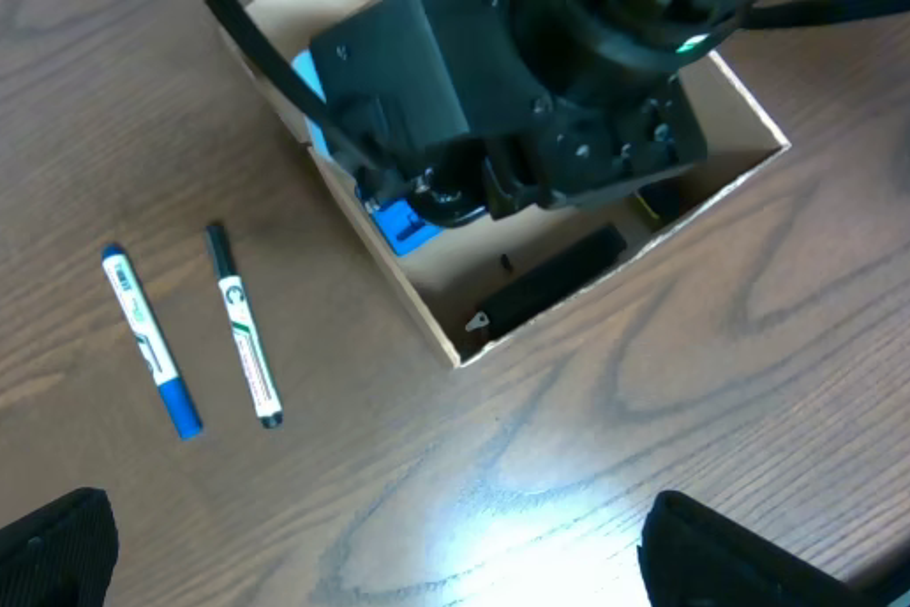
In which lateral direction, left or right, does the black pen near <246, 332> sit relative to the gripper? Reply in plain English.
Confirmed: left.
Which direction, left or right, aligns the end effector with the blue marker near <115, 263>? Reply in plain English.
Left, that's it.
